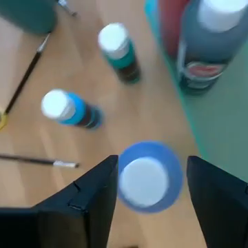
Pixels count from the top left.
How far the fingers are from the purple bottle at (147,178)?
2.0 cm
